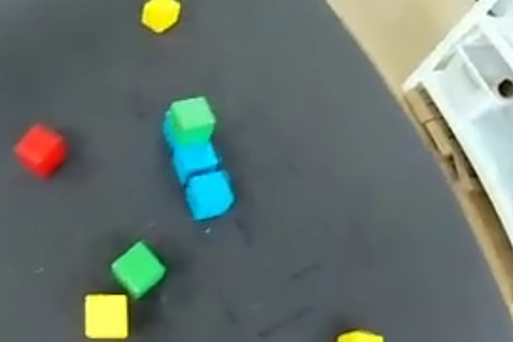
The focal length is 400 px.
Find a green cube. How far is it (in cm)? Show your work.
Position in the image: (190, 118)
Edges: (168, 125), (215, 117)
Size in pixels = √((215 - 168)² + (125 - 117)²) = 48 px
Actual size ≈ 4.1 cm
Distance = focal length · actual size / size in pixels = 400 · 4.1 / 48 = 34.2 cm
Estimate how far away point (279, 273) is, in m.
0.37
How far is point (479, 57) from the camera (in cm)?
137.3
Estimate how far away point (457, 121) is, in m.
1.48
